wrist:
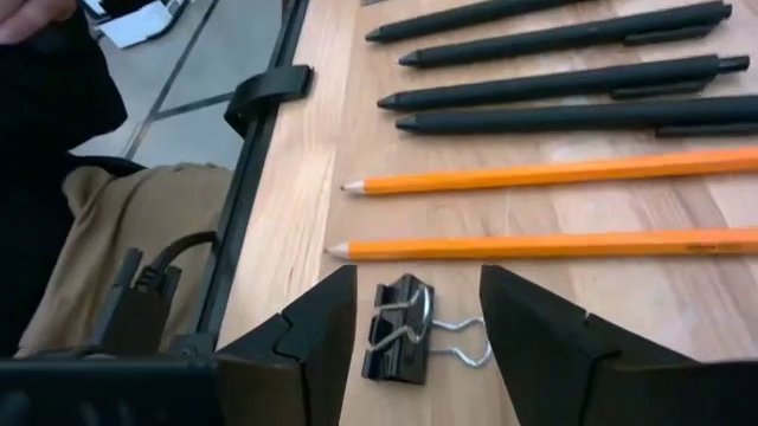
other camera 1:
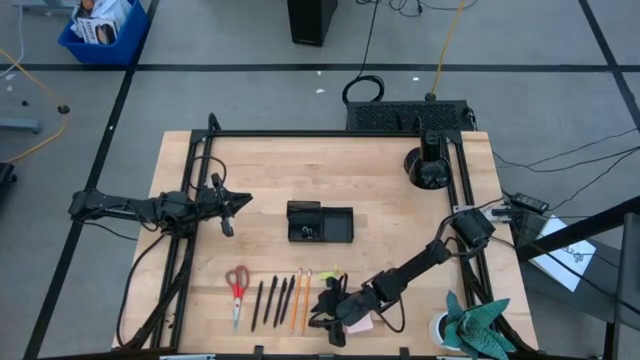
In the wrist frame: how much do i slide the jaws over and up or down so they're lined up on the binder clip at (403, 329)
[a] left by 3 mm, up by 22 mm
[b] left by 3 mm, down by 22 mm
b
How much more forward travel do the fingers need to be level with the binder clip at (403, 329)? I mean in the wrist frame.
7 mm.
